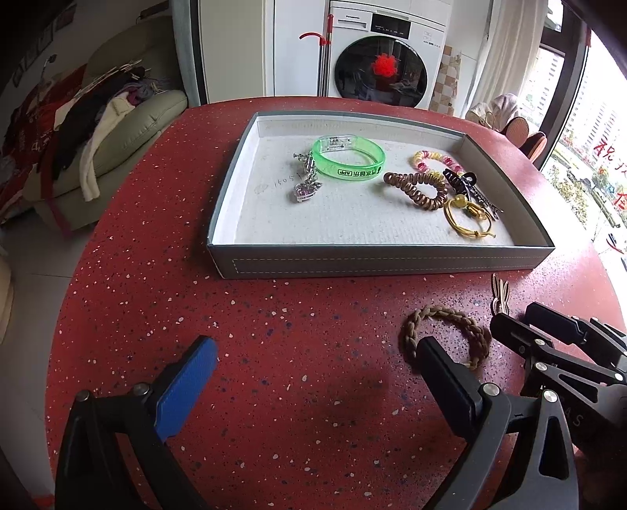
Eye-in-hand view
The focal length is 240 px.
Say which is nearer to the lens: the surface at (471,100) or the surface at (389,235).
the surface at (389,235)
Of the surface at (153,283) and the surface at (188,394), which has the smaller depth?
the surface at (188,394)
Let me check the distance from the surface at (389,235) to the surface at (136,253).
around 0.211 metres
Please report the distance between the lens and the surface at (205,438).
around 0.098 metres
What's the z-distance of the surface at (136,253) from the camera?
around 0.165 metres
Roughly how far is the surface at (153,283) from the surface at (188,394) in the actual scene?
around 0.109 metres
